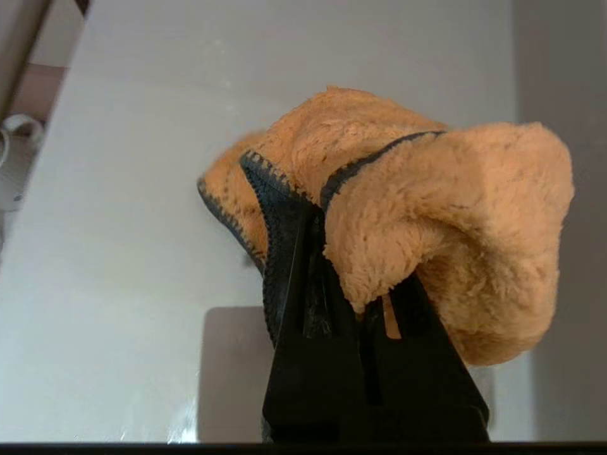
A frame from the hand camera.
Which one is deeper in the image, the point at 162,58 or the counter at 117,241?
point at 162,58
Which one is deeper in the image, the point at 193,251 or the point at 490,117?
point at 490,117
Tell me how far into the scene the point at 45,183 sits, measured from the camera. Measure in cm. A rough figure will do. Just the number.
19
